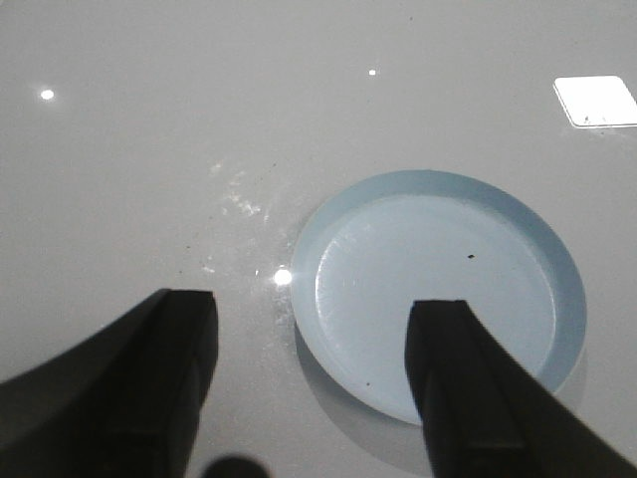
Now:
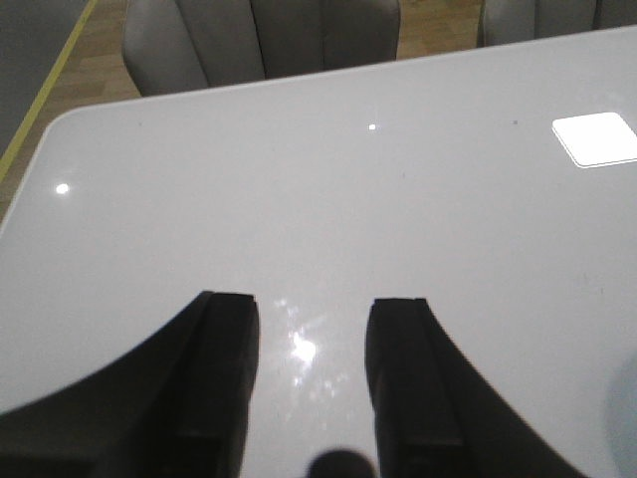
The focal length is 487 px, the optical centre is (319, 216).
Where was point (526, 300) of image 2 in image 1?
[525, 136]
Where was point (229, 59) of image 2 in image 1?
out of view
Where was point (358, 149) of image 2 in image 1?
out of view
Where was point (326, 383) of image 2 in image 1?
[312, 191]
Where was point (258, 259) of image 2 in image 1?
[250, 83]
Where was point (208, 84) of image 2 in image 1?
out of view
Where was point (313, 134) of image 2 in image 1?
out of view
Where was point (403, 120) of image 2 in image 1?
out of view
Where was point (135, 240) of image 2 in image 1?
[120, 56]
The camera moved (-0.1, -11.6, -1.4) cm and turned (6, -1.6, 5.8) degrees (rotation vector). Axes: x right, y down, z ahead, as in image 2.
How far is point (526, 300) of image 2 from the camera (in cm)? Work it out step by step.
Same point in image 1: (525, 136)
Lens distortion: small
Corrected for the turn = (525, 136) rotated by (-6, 1.6, -5.8) degrees = (532, 166)
Parallax in y = 166 - 300 = -134 px
Pixels from centre = 166 - 216 = -50 px
Depth = (focal length × move down - pixels from centre × move ahead) / parallax = (487 × (-11.6) - (-50) × (-1.4)) / (-134) = (-5649.2 - 70) / (-134) = -5719.2 / (-134) = 42.7 cm
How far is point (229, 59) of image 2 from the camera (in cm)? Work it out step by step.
Same point in image 1: out of view, so can't triangulate
Depth ≈ 97.0 cm
